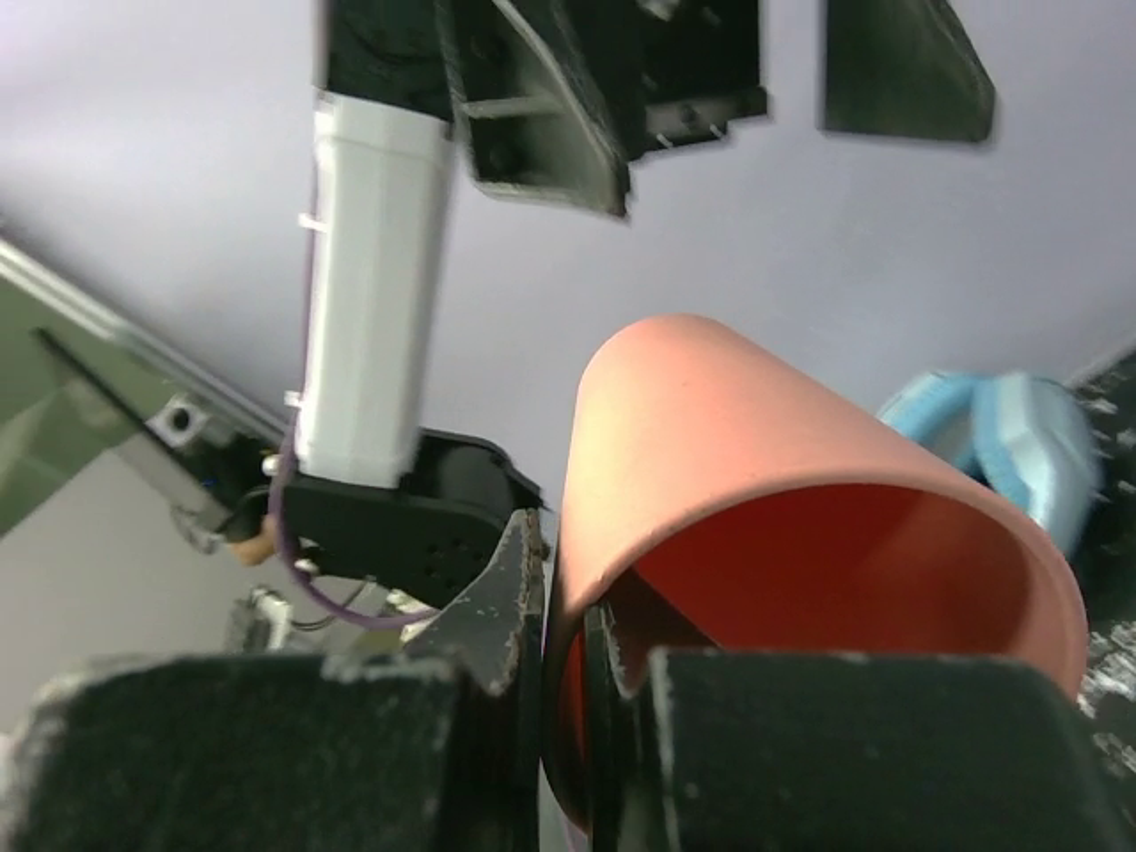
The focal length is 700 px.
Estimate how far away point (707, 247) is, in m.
0.61
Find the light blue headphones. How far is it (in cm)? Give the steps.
Position in the image: (1012, 430)
Edge pixels: (930, 373), (1096, 493)
Apparent size = sqrt((1096 - 930)**2 + (493 - 373)**2) = 205 px
Real size ~ 15.1 cm
Depth = focal length * real size / apparent size = 700 * 15.1 / 205 = 51.6 cm
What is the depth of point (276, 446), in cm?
72.8
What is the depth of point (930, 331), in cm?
64.1
